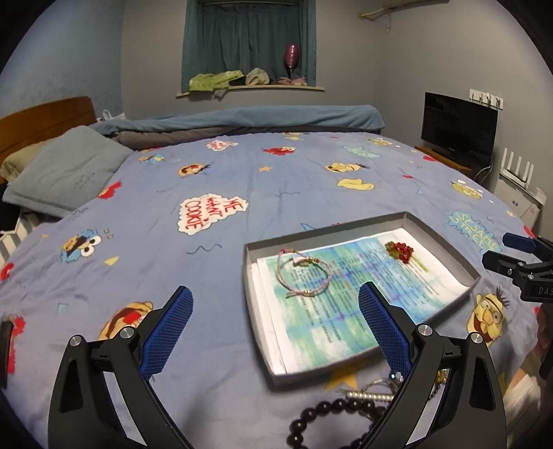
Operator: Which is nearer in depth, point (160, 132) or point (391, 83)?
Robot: point (160, 132)
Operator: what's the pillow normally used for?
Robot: resting your head on
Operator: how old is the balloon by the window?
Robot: Can't tell the balloon's age from a photo.
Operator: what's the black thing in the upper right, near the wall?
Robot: It's a flat-screen TV or monitor.
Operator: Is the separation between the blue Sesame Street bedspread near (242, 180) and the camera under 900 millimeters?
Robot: yes
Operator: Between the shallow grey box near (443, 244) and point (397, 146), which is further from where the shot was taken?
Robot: point (397, 146)
